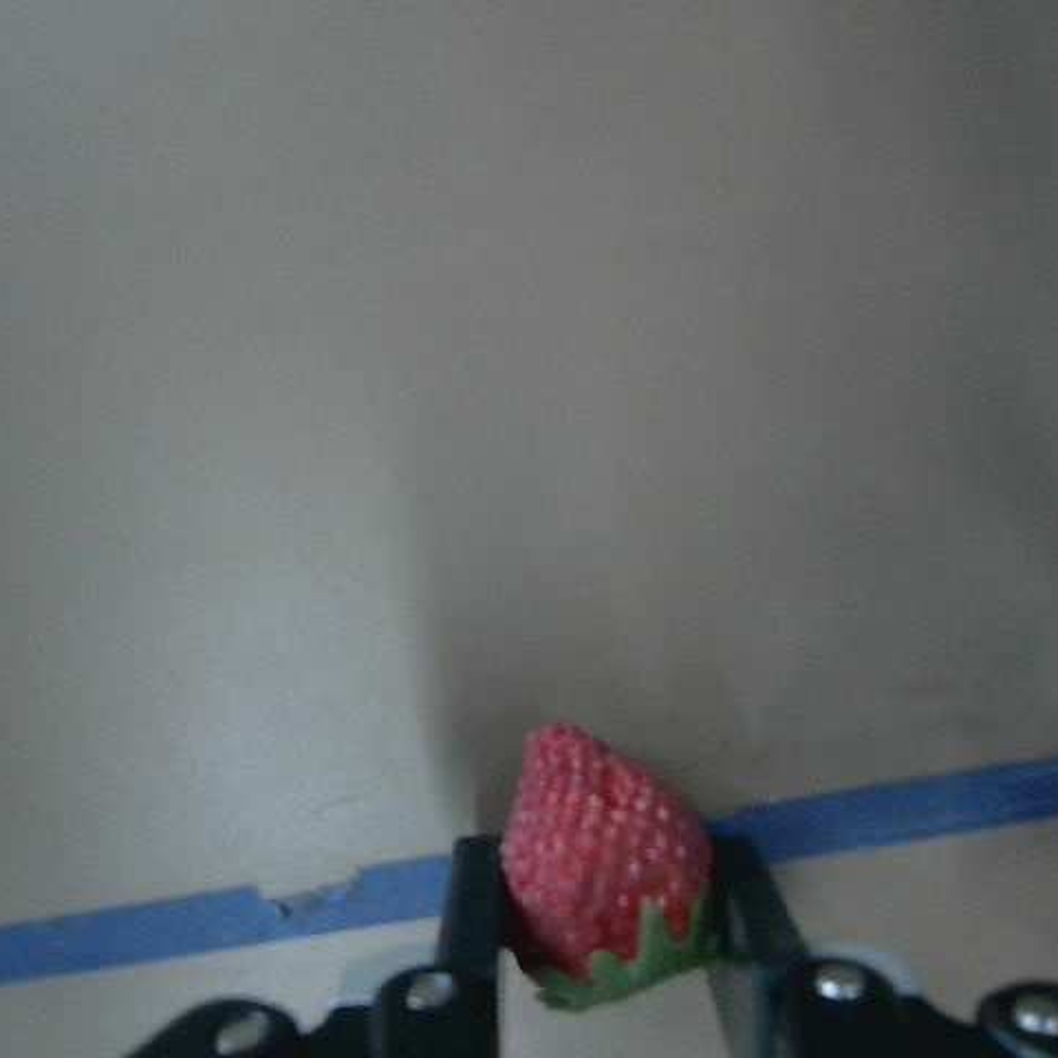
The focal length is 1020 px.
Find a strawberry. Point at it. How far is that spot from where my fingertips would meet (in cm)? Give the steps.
Where the fingertips would meet: pixel (603, 901), depth ≈ 16.0 cm
Strawberry: pixel (607, 858), depth ≈ 13.2 cm
Forward = object depth − fingertip depth = 13.2 − 16.0 = -2.8 cm
Right of the fingertips ≈ -0.2 cm
Down from the fingertips ≈ -1.6 cm
Total distance = √(forward² + right² + down²) = √((-2.8)² + (-0.2)² + (-1.6)²) = 3.2 cm
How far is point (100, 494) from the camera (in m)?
0.15
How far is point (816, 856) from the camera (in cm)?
15.7
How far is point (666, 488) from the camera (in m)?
0.15
